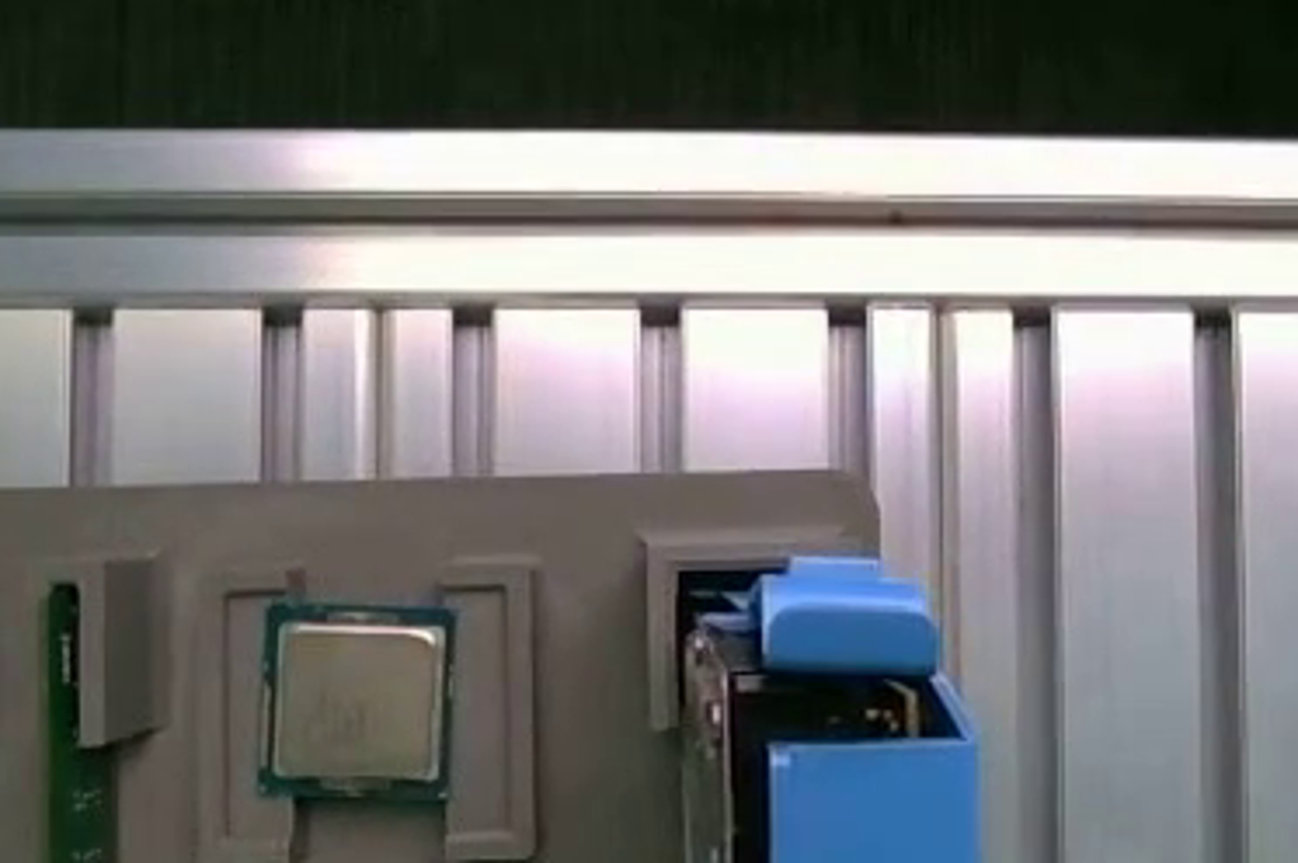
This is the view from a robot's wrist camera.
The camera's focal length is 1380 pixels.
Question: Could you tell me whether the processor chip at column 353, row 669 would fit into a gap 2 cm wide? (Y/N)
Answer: N

